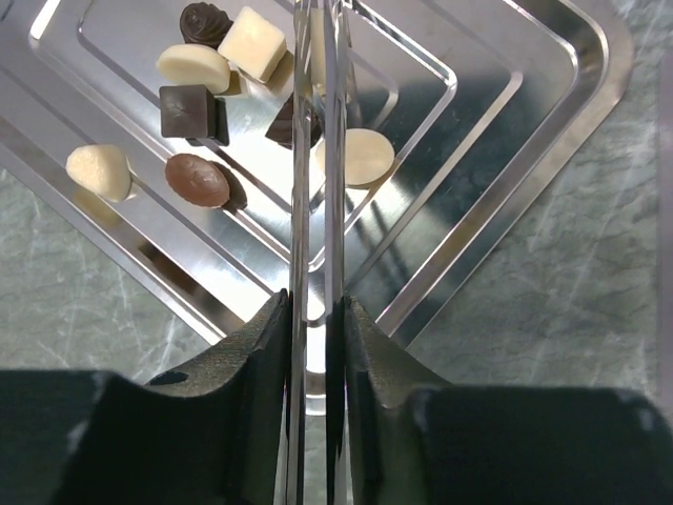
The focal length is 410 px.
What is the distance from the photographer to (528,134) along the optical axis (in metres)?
0.210

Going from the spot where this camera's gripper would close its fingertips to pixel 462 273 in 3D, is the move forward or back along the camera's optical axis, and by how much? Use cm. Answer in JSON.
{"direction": "forward", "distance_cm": 6.2}

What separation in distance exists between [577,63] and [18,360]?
14.60 inches

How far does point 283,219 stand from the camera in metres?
0.232

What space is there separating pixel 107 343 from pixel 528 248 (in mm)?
253

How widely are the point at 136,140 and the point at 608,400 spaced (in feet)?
0.859

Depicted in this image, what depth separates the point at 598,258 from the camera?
0.690 ft

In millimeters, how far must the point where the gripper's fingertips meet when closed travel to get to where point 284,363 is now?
29

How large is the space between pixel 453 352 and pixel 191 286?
0.154 m

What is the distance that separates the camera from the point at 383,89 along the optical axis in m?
0.218

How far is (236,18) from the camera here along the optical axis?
0.210 meters

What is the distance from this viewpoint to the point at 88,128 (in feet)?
0.799

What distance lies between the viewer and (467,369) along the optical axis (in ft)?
0.736

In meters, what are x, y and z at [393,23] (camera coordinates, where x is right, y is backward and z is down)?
(0.031, -0.215, -0.122)

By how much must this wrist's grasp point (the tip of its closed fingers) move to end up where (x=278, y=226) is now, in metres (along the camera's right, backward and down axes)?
(-0.026, -0.083, -0.034)

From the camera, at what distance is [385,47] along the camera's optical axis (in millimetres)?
217

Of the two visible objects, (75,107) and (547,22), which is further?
(75,107)

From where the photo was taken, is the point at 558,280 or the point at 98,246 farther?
the point at 98,246

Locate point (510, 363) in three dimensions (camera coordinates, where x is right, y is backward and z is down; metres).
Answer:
(0.095, -0.221, 0.058)

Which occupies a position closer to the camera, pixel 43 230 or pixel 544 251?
pixel 544 251

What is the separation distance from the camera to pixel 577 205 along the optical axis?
21.0 cm

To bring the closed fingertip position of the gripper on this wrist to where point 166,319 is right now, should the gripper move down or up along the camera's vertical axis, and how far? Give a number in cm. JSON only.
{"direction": "down", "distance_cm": 2.1}

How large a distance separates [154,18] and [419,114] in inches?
6.33

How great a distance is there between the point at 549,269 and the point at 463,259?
47 millimetres

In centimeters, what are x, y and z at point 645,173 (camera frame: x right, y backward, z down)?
(15.6, -20.4, -4.1)
